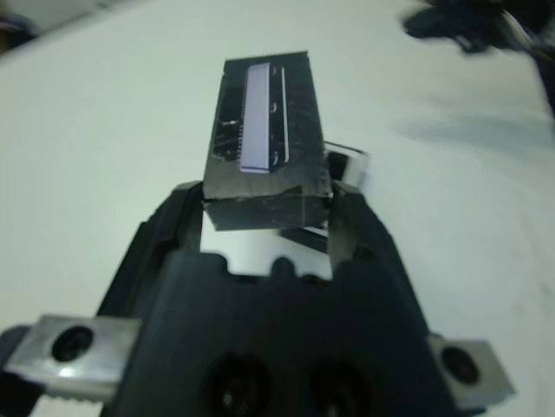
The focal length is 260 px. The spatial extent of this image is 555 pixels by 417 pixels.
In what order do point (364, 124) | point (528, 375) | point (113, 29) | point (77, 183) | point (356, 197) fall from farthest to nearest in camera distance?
point (113, 29) > point (364, 124) > point (77, 183) > point (528, 375) > point (356, 197)

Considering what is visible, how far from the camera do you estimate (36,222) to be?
0.695 feet

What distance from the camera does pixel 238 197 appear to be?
10.3cm

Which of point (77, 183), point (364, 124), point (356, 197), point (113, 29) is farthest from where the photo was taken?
point (113, 29)

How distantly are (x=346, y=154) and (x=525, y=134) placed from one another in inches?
11.05

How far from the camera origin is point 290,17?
494mm

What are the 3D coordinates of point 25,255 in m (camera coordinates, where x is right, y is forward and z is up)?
(-0.183, 0.195, -0.036)

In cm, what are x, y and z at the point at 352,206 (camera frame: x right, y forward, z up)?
(3.2, 9.2, 0.1)

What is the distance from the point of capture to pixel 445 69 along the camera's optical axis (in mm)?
404

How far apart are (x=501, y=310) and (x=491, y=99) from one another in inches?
12.85

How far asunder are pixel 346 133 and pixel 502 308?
0.215 metres

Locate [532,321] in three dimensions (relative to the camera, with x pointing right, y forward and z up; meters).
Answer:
(0.201, 0.183, -0.084)

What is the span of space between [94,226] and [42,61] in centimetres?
32.6

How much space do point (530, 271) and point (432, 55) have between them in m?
0.393

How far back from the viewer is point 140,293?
6.4 cm

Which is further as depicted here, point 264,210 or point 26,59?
point 26,59

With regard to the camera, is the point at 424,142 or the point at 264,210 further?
the point at 424,142

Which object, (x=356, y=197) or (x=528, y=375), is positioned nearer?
(x=356, y=197)

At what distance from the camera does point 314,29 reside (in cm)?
46.9

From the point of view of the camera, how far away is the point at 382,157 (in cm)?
27.8

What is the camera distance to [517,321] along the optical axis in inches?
7.22

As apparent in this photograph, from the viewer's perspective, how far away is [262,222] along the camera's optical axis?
0.373 ft

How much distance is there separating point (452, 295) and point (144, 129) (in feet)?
1.082
